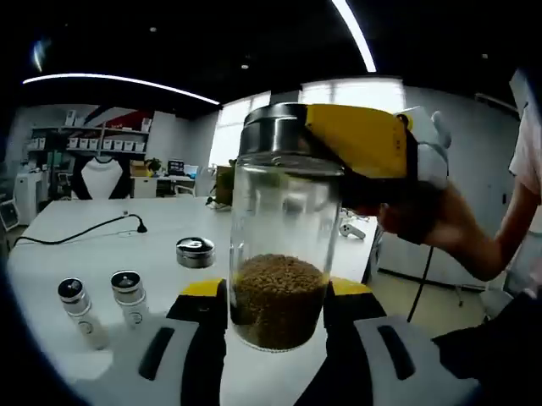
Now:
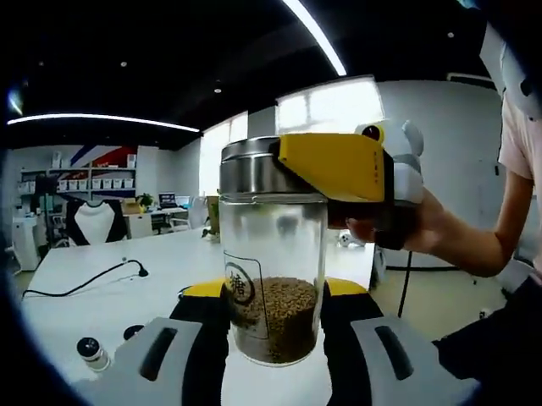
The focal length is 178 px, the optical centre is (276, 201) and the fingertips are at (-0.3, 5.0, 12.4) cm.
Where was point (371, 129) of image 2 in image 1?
[401, 117]
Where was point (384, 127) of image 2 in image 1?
[413, 116]
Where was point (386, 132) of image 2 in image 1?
[415, 121]
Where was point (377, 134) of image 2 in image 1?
[406, 121]
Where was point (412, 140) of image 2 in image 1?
[440, 131]
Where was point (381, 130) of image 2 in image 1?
[410, 119]
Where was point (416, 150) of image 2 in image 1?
[443, 142]
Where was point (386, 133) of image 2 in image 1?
[415, 121]
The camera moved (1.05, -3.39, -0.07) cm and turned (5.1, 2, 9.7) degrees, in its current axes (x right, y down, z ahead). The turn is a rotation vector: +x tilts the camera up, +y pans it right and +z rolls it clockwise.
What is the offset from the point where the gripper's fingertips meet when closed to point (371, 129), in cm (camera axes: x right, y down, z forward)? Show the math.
Same point in image 1: (401, 117)
Lens distortion: too large to triangulate
Estimated depth ≈ 14.5 cm
Right of the camera ≈ 9.2 cm
Down from the camera ≈ -6.9 cm
Offset = (right, down, depth) - fingertips = (9.2, -6.9, 14.5) - (-0.3, 5.0, 12.4) = (9.5, -11.9, 2.1) cm
Between the fingers? no
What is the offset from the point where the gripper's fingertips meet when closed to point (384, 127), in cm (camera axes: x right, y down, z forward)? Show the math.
Same point in image 1: (413, 116)
Lens distortion: too large to triangulate
Estimated depth ≈ 13.5 cm
Right of the camera ≈ 10.2 cm
Down from the camera ≈ -7.0 cm
Offset = (right, down, depth) - fingertips = (10.2, -7.0, 13.5) - (-0.3, 5.0, 12.4) = (10.5, -12.0, 1.1) cm
Between the fingers? no
